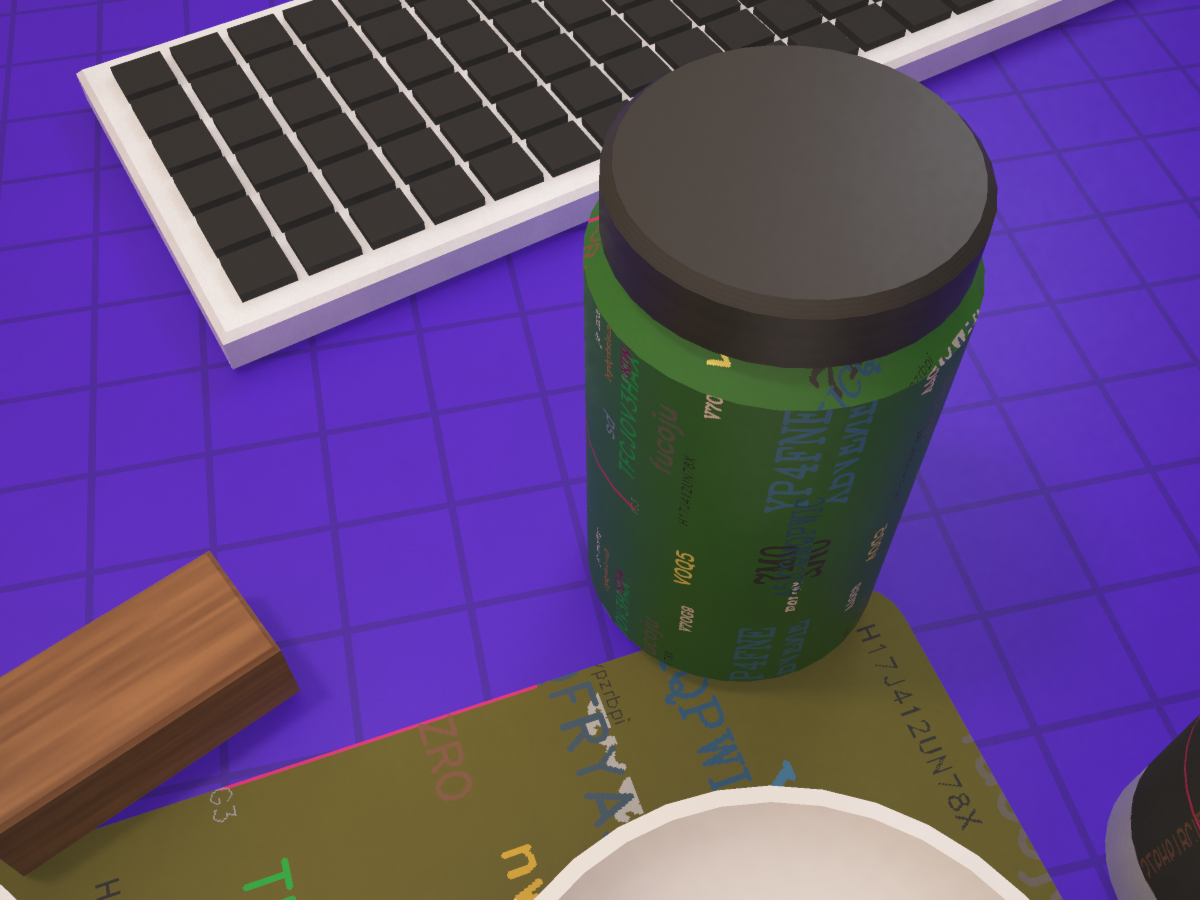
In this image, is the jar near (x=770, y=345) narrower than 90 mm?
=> Yes
